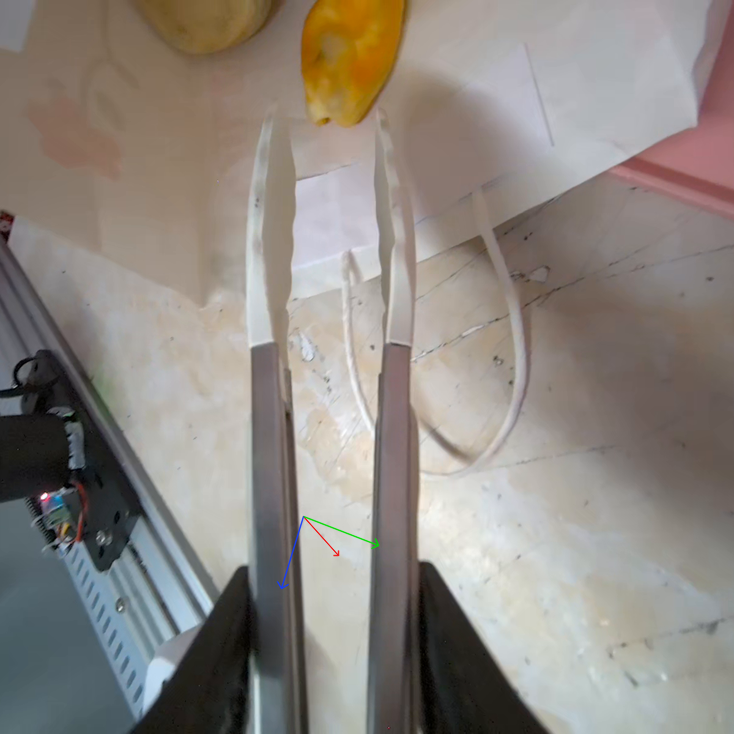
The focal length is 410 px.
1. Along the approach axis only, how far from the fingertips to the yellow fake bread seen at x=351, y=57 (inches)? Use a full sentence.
Counting only the direction the gripper points, the yellow fake bread seen at x=351, y=57 is ahead of the jaw tips by 6.3 inches.
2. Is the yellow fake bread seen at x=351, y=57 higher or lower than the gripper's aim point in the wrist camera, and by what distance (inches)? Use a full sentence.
The up/down move of the end effector in its own frame that lines it up with the yellow fake bread seen at x=351, y=57 is 4.6 inches up.
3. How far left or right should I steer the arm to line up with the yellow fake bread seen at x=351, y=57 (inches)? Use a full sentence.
To be in line with the yellow fake bread seen at x=351, y=57, the fingertips should slide 0.5 inches right.
